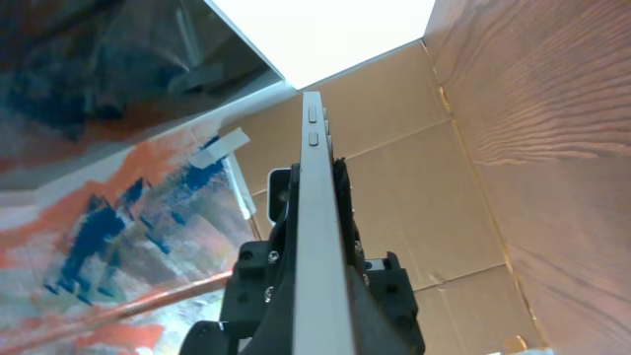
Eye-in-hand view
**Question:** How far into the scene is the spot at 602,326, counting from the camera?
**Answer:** 46.4cm

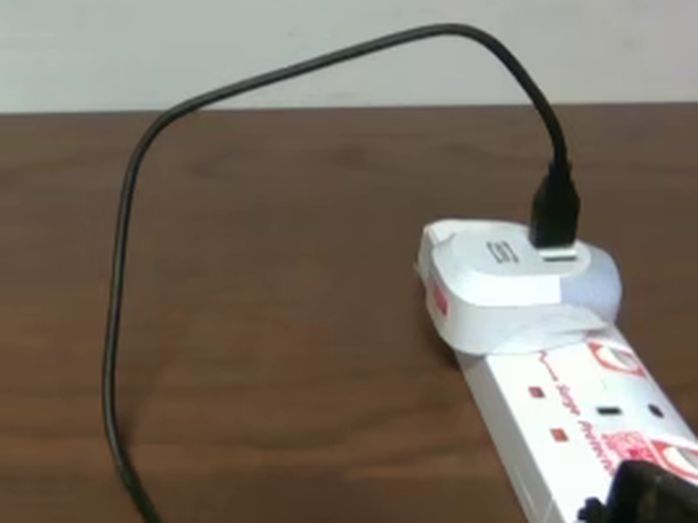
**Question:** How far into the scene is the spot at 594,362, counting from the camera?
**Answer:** 35.5cm

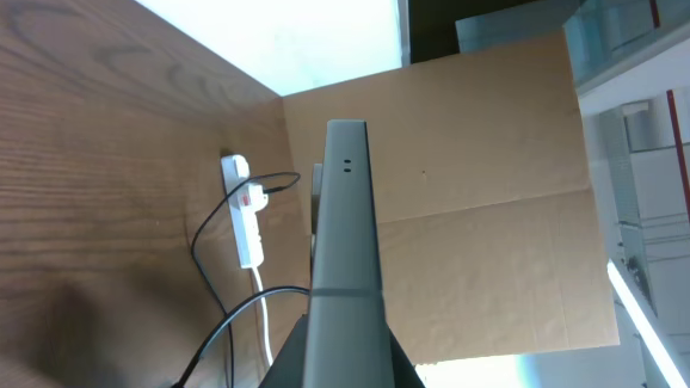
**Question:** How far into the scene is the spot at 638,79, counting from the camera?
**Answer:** 240.7cm

